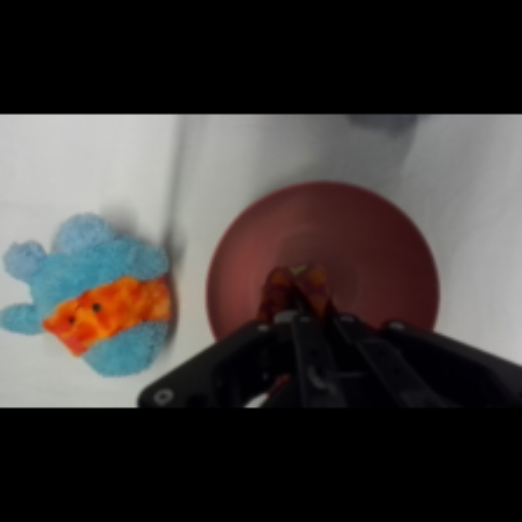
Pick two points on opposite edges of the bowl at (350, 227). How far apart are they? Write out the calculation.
Physical span ≈ 16.7 cm
Opposite edges: (211, 263), (430, 253)
Span in the image = √((430 - 211)² + (263 - 253)²) = 219 px
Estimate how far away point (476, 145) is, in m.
0.253
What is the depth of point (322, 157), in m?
0.264
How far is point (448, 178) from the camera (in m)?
0.257
